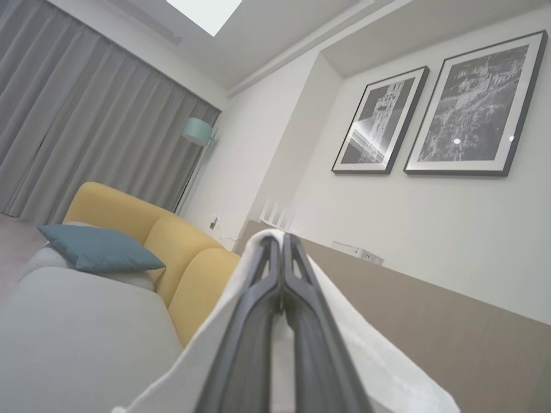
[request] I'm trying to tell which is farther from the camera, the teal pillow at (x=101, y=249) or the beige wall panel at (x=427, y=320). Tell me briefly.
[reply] The teal pillow, by depth.
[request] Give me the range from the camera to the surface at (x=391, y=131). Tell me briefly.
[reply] Roughly 149 centimeters.
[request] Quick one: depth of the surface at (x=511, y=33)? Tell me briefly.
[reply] 119 centimeters from the camera.
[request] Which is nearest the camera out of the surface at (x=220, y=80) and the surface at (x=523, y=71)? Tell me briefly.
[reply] The surface at (x=523, y=71).
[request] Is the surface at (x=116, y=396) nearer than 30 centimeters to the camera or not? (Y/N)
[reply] N
